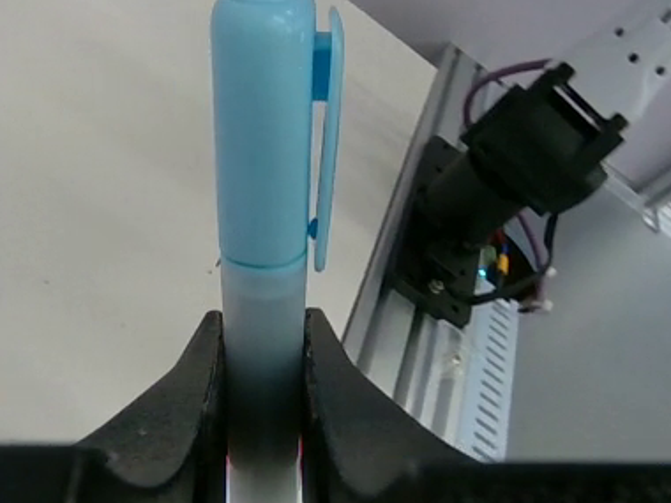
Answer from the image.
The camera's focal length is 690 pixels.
Straight-line distance, the spot at (138, 367) to the spot at (263, 161) (mm)? Just the number.
Answer: 271
Taking 2000 mm as the threshold, is the spot at (595, 233) beyond it from the camera?
Answer: No.
Can you tell me which is farther away, the spot at (493, 315) or the spot at (263, 161)?
Answer: spot at (493, 315)
Say the depth of the spot at (138, 367). Use mm. Just the number.
Answer: 343
Less than 530 mm from the camera: is that where the spot at (73, 378) is?
Answer: Yes.
